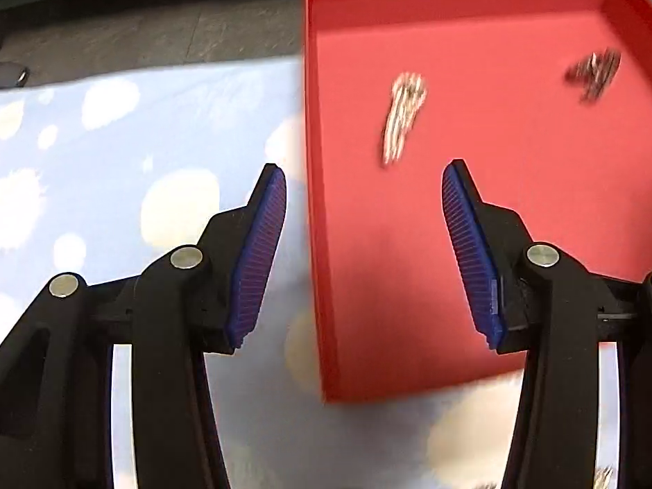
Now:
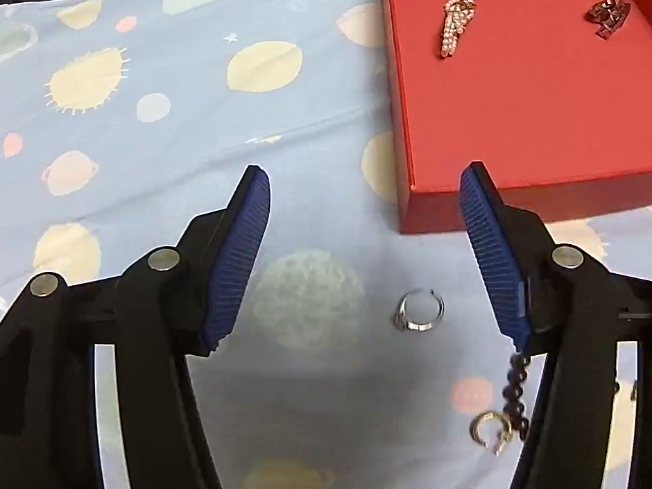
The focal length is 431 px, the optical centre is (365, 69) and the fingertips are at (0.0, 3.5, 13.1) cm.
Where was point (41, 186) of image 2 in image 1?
out of view
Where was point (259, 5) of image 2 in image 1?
[181, 118]
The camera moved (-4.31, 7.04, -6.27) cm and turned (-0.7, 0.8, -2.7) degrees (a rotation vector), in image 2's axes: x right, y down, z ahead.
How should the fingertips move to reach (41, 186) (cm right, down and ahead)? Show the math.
In image 1: out of view, so can't triangulate
Depth by eye ≈ 20.1 cm
Right of the camera ≈ -19.9 cm
Down from the camera ≈ 7.2 cm
Offset = (right, down, depth) − fingertips = (-19.9, 7.2, 20.1) − (0.0, 3.5, 13.1) = (-19.9, 3.7, 7.0) cm
Would the fingertips close on that exact spot? no
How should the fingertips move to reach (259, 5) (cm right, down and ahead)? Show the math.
In image 1: (181, 118)
Lens distortion: large, but it mostly cancels out here
Corrected for the turn = (181, 118) rotated by (0.7, -0.8, 2.7) degrees = (172, 104)
Parallax in y = 104 − 5 = 99 px
Pixels from centre = 104 − 69 = 35 px
Depth = (focal length × move down − pixels from centre × move ahead) / parallax = (431 × 7.04 − 35 × (-6.27)) / 99 = (3034.24 − (-219.45)) / 99 = 3253.69 / 99 = 32.9 cm
Right of the camera ≈ -8.3 cm
Down from the camera ≈ -4.9 cm
Offset = (right, down, depth) − fingertips = (-8.3, -4.9, 32.9) − (0.0, 3.5, 13.1) = (-8.3, -8.4, 19.8) cm
Would the fingertips close on that exact spot? no
